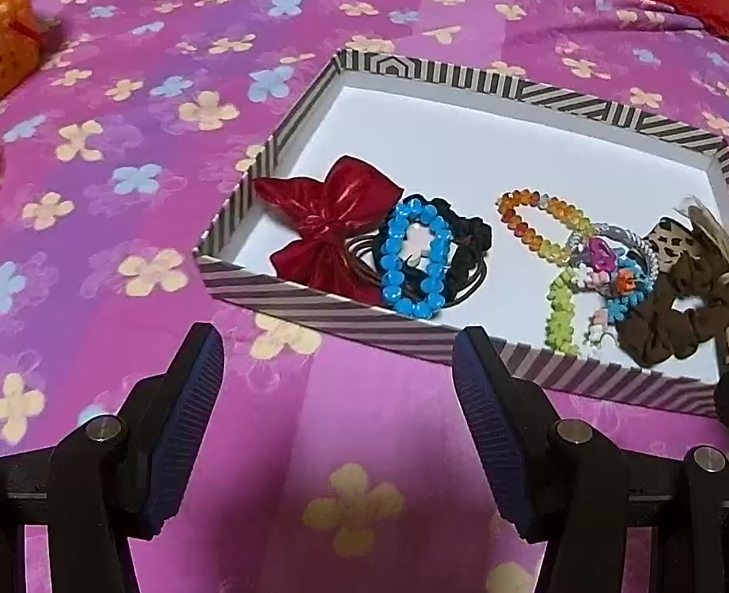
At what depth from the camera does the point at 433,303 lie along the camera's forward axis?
0.766 feet

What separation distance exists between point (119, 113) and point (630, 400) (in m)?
0.401

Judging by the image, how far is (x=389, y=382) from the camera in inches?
9.11

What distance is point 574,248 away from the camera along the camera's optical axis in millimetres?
275

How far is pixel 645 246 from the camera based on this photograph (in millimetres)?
264

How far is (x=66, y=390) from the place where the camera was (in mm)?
218

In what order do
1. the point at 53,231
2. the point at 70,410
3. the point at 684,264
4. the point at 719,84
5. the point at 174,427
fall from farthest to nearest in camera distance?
the point at 719,84
the point at 53,231
the point at 684,264
the point at 70,410
the point at 174,427

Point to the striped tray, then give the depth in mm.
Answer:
[690,134], 305 mm

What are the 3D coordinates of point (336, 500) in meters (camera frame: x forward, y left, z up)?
(0.198, 0.011, -0.089)

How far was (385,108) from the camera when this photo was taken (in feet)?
1.160

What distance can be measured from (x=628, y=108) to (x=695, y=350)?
0.192 metres

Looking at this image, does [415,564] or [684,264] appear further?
[684,264]

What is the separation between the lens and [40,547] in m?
0.169

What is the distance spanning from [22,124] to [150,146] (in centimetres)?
16.1

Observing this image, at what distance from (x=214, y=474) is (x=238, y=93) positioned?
0.943 feet

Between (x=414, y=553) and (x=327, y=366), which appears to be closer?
(x=414, y=553)

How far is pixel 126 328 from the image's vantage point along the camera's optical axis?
243 millimetres

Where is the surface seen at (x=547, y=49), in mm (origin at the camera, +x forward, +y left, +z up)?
(433, -195, 247)
